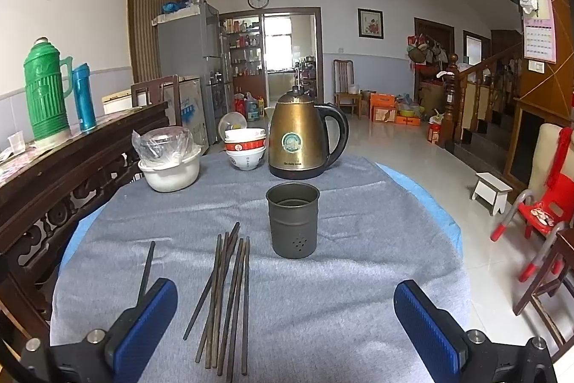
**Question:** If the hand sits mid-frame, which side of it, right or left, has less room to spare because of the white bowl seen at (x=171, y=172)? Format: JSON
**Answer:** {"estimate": "left"}

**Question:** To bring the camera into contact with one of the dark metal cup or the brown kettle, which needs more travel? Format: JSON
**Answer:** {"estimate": "the brown kettle"}

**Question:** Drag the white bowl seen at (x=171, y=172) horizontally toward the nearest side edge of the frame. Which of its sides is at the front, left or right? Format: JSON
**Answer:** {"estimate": "left"}

